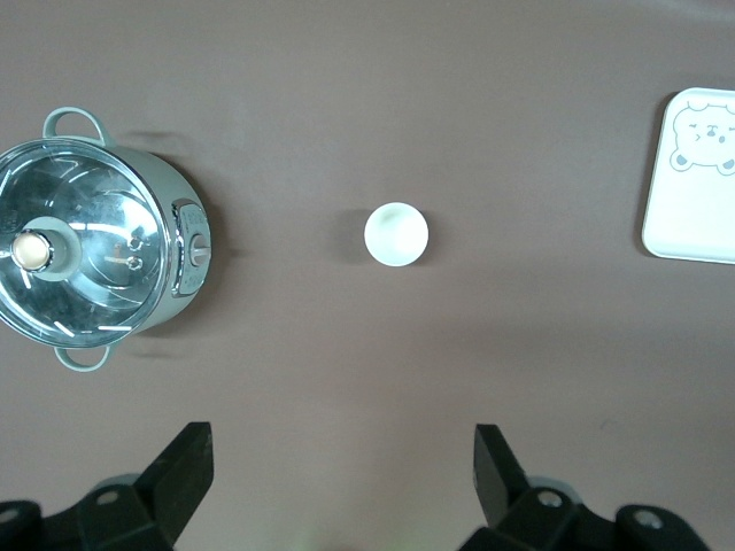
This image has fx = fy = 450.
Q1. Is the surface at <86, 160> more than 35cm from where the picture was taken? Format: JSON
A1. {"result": true}

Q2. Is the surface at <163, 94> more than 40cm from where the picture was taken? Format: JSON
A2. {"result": true}

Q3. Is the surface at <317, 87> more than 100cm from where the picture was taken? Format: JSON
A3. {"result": false}

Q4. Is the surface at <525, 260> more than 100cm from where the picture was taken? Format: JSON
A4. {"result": false}

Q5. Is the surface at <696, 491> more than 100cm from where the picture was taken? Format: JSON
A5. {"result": false}

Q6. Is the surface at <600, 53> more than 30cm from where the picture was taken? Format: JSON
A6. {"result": true}

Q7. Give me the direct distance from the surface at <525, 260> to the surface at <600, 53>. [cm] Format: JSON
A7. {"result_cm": 28.5}

